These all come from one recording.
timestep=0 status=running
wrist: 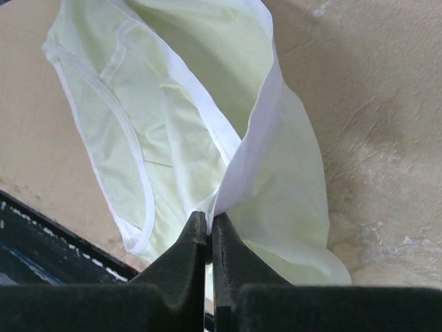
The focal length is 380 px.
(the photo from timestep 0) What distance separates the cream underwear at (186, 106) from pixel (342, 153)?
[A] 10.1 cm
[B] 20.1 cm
A
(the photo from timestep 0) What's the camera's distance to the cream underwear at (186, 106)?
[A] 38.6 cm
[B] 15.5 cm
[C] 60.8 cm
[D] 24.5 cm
D
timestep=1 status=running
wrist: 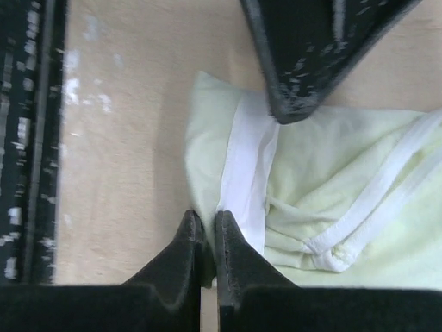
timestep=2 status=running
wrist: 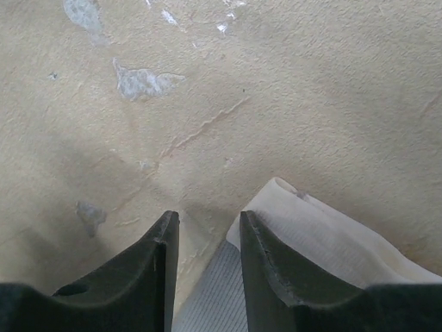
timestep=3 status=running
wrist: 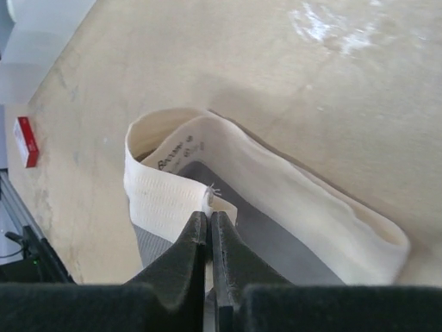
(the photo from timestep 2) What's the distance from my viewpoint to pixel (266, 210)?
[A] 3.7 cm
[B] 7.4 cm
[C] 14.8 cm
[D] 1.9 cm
C
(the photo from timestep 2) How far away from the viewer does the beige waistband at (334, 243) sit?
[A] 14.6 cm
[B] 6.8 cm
A
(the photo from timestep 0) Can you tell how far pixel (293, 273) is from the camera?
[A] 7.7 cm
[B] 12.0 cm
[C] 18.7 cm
C
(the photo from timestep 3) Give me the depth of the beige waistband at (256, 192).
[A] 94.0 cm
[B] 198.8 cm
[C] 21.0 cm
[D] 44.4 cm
C
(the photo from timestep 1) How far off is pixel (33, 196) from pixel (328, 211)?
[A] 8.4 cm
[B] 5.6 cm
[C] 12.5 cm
C
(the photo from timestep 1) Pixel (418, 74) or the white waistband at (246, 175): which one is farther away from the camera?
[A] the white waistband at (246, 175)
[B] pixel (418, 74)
B
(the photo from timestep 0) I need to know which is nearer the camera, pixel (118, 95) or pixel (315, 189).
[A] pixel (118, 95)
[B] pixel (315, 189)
B
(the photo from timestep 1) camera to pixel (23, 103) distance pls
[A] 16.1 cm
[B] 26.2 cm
A
